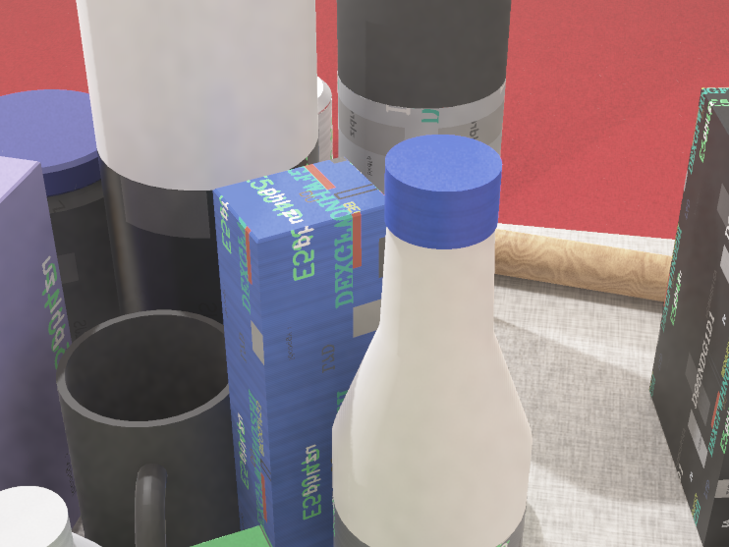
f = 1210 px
Find the depth of the spot at x=40, y=258.
A. 75.9 centimetres
B. 45.2 centimetres
B

Find the depth of the bottle at x=433, y=379.
A. 66.8 centimetres
B. 32.7 centimetres
B

I'd like the distance from the camera to the spot at x=721, y=514.
A. 96.4 centimetres
B. 187.6 centimetres
C. 49.5 centimetres
C

closest to cam between the spot at x=93, y=268 and the spot at x=78, y=390?
A. the spot at x=78, y=390
B. the spot at x=93, y=268
A

Which lies at a shorter distance from the camera: the spot at x=588, y=61 or the spot at x=244, y=134?
A. the spot at x=588, y=61
B. the spot at x=244, y=134
B

